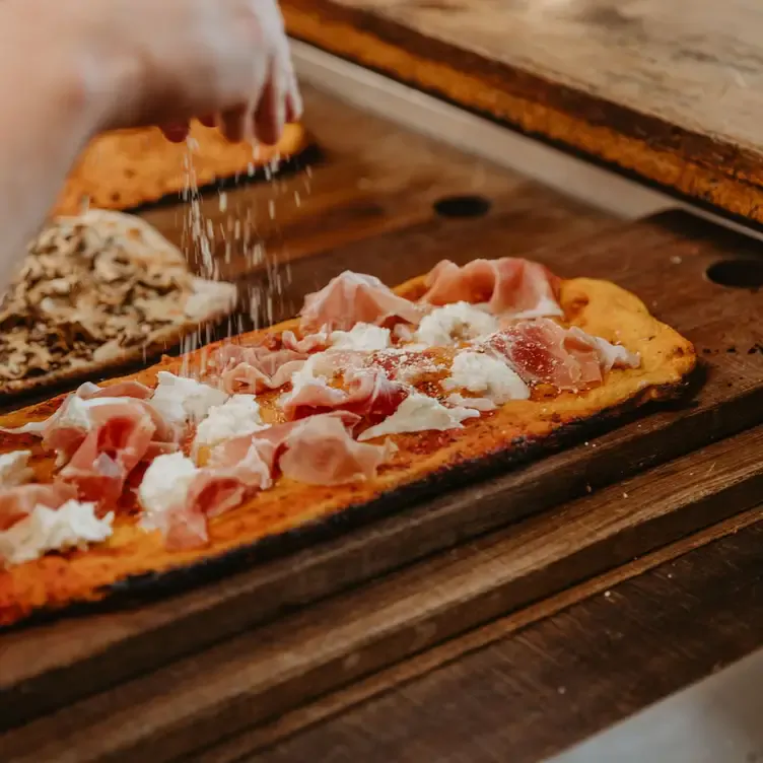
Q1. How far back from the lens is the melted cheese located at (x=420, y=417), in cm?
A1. 74.5

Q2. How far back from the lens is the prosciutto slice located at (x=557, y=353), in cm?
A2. 77.6

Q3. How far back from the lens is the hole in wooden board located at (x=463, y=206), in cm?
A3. 103.0

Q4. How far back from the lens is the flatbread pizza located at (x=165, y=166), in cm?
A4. 106.0

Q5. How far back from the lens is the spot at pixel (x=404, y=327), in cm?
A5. 81.2

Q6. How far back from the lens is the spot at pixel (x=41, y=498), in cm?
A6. 70.9

